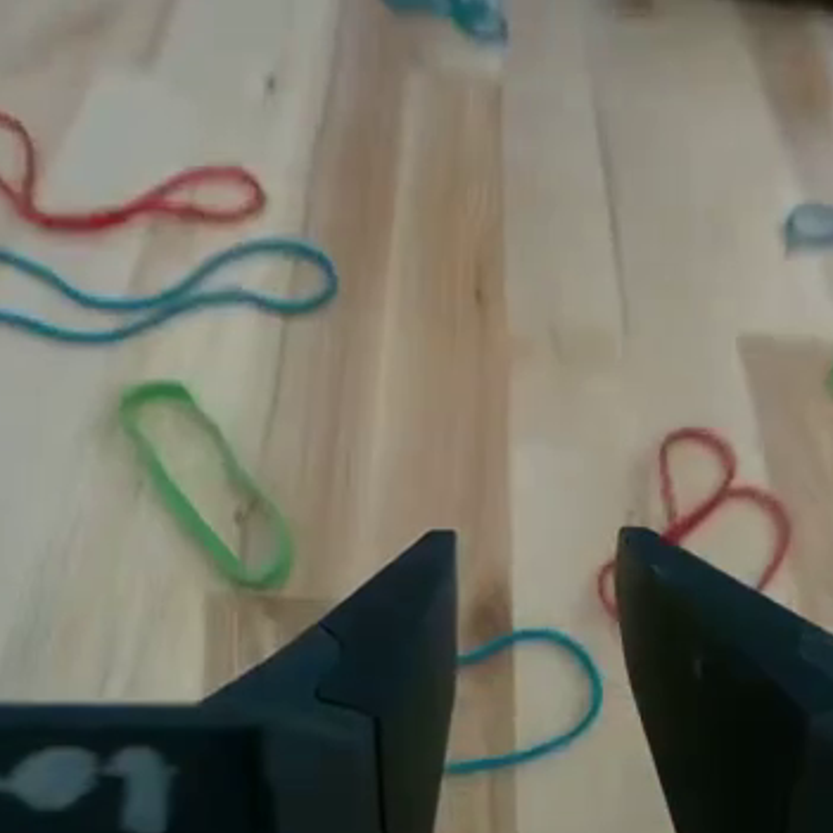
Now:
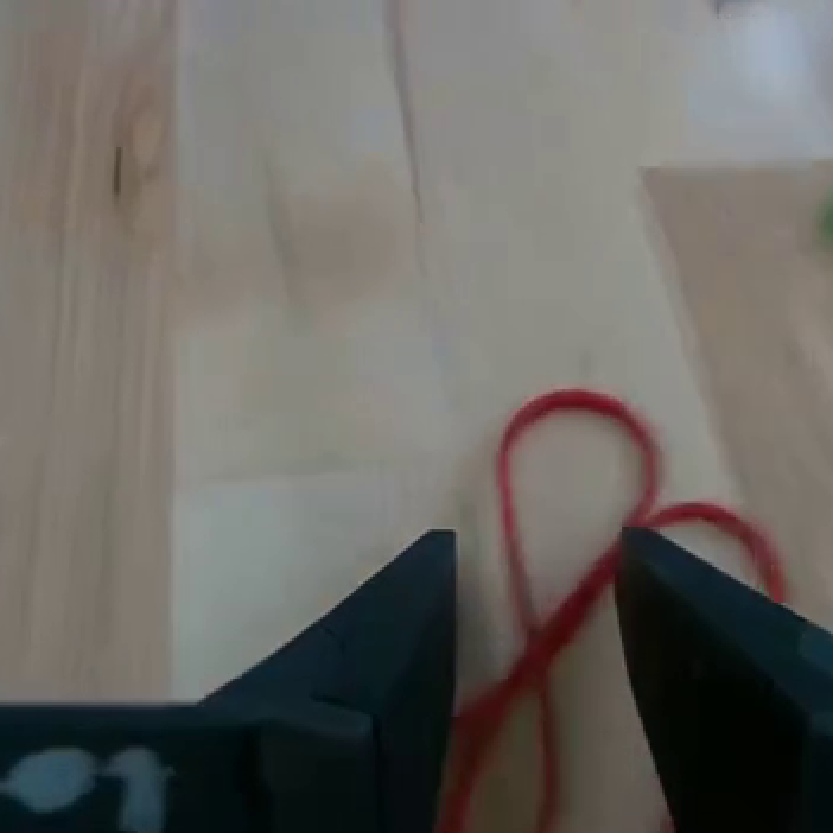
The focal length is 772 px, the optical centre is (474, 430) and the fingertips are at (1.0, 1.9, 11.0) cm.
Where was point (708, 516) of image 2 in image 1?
[753, 494]
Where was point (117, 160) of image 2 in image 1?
[477, 290]
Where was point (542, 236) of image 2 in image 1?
[685, 356]
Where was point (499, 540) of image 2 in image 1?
[660, 492]
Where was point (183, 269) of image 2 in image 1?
[510, 349]
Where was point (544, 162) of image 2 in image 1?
[688, 321]
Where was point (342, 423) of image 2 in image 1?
[587, 428]
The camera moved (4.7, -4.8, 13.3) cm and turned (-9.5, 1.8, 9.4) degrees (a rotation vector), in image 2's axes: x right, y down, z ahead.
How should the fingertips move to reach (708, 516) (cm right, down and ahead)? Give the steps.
In image 1: (753, 494)
Lens distortion: small
Without the rotation = (753, 494) rotated by (9.5, -1.8, -9.4) degrees = (723, 322)
Shift in y = 322 - 516 = -194 px
Pixels from centre = 322 - 430 = -108 px
Depth = (focal length * move down - pixels from centre * move ahead) / shift = (772 * (-4.8) - (-108) * 13.3) / (-194) = (-3705.6 - (-1436.4)) / (-194) = -2269.2 / (-194) = 11.7 cm
Right of the camera = (x - centre x) * depth / focal length = (708 - 474) * 11.7 / 772 = 3.5 cm
Down from the camera = (y - centre y) * depth / focal length = (516 - 430) * 11.7 / 772 = 1.3 cm
From the fingertips = (right, down, depth) - fingertips = (3.5, 1.3, 11.7) - (1.0, 1.9, 11.0) = (2.5, -0.6, 0.7) cm
Would the fingertips close on that exact spot? maybe
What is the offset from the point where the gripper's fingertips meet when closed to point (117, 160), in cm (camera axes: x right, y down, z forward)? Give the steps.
In image 1: (477, 290)
Lens distortion: small
Without the rotation = (477, 290) rotated by (9.5, -1.8, -9.4) degrees = (418, 156)
Shift in x = 418 - 117 = 301 px
Pixels from centre = 418 - 474 = -56 px
Depth = (focal length * move right - pixels from centre * move ahead) / shift = (772 * 4.7 - (-56) * 13.3) / 301 = (3628.4 - (-744.8)) / 301 = 4373.2 / 301 = 14.5 cm
Right of the camera = (x - centre x) * depth / focal length = (117 - 474) * 14.5 / 772 = -6.7 cm
Down from the camera = (y - centre y) * depth / focal length = (160 - 430) * 14.5 / 772 = -5.1 cm
From the fingertips = (right, down, depth) - fingertips = (-6.7, -5.1, 14.5) - (1.0, 1.9, 11.0) = (-7.7, -7.0, 3.5) cm
Would the fingertips close on that exact spot? no
